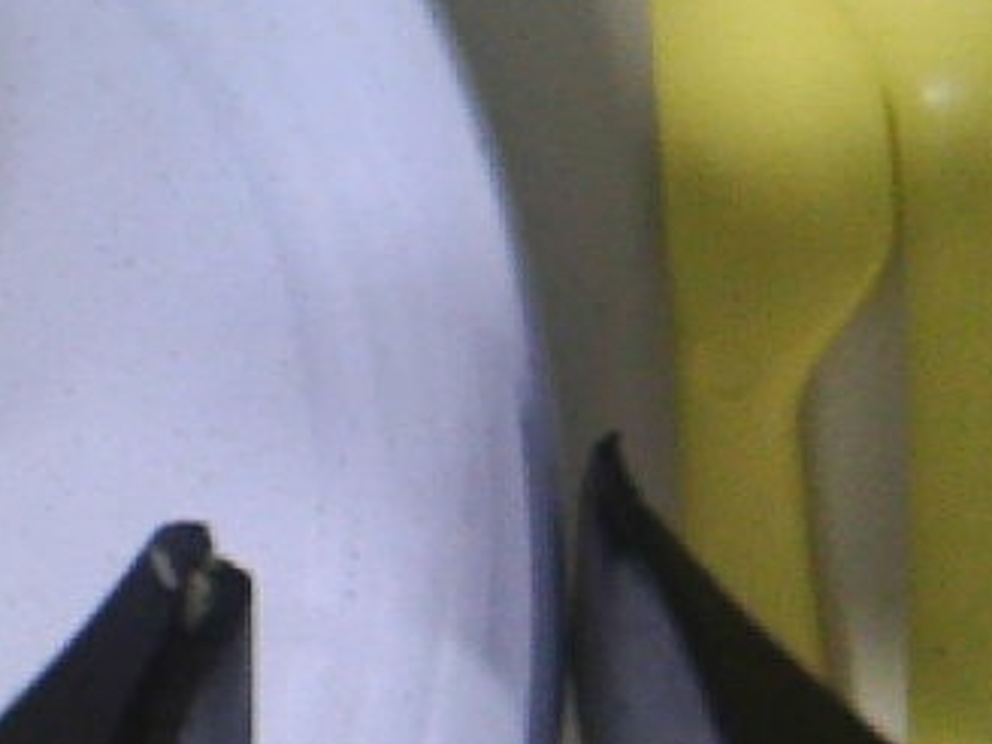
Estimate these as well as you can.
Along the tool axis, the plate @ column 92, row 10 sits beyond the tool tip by 72mm.
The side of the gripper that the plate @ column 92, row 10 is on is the left.
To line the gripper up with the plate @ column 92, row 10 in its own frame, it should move 36mm to the left and 33mm up.
